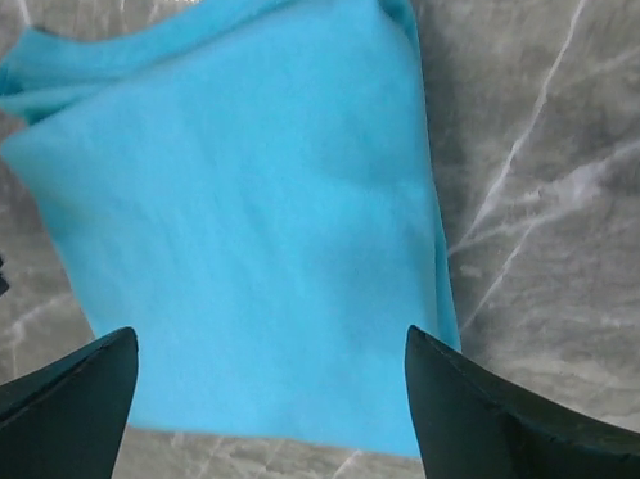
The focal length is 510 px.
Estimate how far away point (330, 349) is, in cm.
22.2
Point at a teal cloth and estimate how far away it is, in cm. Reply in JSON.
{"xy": [222, 163], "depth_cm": 21.2}
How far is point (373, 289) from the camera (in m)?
0.203
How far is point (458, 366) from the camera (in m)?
0.109
